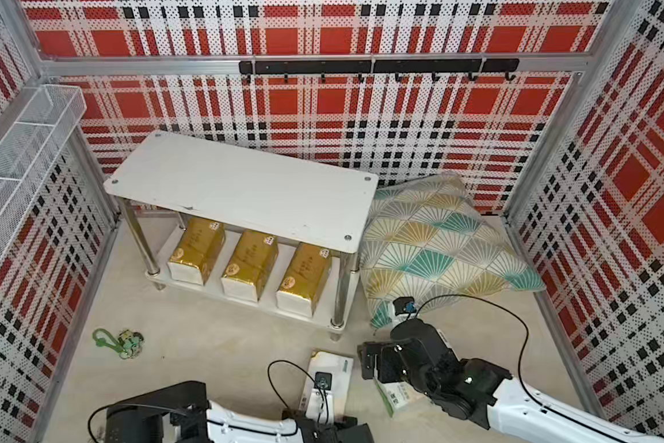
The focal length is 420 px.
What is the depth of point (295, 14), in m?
0.854
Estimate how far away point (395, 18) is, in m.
0.859
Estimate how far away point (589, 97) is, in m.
0.955
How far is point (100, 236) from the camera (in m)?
1.242
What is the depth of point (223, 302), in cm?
97.5
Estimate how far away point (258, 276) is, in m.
0.944
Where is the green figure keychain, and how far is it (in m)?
(128, 344), 0.954 m
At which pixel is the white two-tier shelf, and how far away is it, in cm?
(279, 235), 74.3 cm
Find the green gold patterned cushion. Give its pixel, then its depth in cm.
(427, 239), 95.3 cm
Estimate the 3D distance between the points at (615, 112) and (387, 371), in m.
0.725
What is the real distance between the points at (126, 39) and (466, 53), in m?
0.727
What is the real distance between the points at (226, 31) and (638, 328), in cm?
101.6
